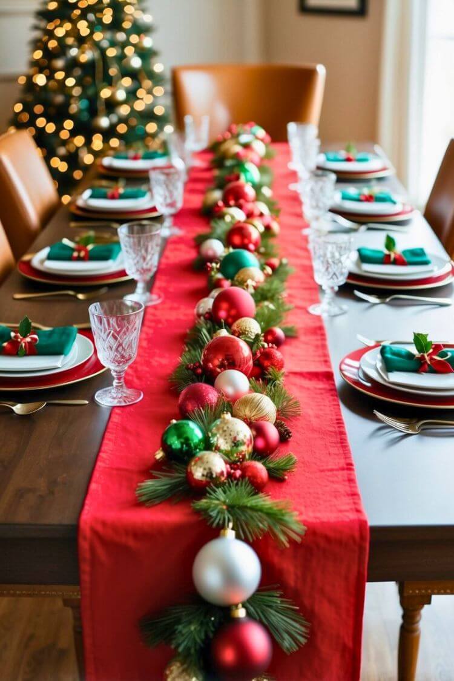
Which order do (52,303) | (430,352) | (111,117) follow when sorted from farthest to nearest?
(111,117)
(52,303)
(430,352)

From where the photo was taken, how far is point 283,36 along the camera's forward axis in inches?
187

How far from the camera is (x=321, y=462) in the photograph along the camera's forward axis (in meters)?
1.00

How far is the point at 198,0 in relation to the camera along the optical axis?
4703 mm

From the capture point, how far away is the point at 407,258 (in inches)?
65.4

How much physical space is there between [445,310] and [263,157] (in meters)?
1.33

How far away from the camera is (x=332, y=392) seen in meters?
1.18

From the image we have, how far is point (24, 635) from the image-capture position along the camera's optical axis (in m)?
1.78

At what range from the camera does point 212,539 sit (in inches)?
34.8

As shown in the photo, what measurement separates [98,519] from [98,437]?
20 cm

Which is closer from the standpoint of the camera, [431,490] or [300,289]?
[431,490]

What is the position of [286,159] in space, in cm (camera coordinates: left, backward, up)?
(-21, -281, 64)

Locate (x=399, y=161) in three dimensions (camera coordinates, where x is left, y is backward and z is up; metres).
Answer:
(-0.86, -3.96, 0.90)

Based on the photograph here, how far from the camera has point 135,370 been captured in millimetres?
1271

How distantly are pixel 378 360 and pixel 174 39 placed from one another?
408 cm

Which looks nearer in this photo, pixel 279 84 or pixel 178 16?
pixel 279 84

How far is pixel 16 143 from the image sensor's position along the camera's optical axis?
2.44 metres

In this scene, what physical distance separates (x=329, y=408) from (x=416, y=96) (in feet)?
10.0

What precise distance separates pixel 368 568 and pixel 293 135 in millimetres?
1779

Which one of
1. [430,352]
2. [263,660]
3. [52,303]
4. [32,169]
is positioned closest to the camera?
[263,660]

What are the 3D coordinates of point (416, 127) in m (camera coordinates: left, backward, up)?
(-0.92, -3.84, 1.04)

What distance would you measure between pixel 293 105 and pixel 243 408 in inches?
102

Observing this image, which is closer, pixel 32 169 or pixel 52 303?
pixel 52 303
